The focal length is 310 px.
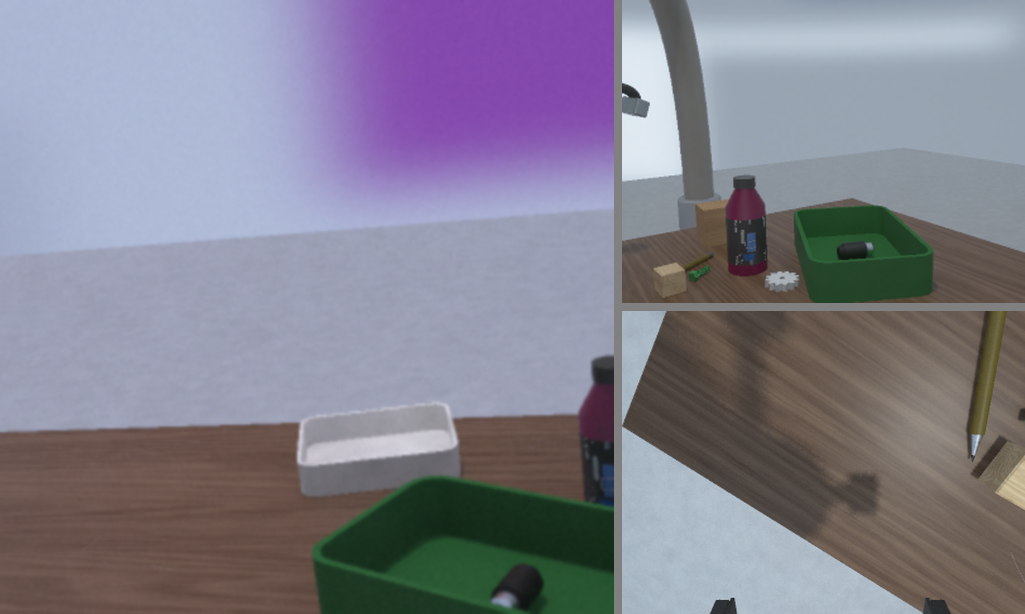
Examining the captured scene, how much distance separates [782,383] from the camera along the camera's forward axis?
0.21 metres

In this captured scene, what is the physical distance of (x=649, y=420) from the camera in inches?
8.95

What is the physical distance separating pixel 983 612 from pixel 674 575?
3.651ft

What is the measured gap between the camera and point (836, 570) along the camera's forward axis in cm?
101.1

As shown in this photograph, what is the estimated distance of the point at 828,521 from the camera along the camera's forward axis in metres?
0.23

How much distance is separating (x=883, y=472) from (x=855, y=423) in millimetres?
39

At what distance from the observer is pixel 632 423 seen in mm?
229

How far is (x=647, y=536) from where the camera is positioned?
3.484 ft

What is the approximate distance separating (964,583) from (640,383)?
0.27 meters

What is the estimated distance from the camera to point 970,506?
216 mm

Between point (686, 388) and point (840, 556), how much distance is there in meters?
0.16

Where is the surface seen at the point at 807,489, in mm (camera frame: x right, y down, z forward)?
(-12, 20, 226)

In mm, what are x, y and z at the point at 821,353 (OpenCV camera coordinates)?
(-1, -68, 204)

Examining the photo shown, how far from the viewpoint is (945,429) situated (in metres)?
0.21

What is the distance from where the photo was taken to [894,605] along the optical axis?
1.02m

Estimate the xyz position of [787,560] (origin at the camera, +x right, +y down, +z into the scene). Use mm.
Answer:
(-118, 326, 1023)
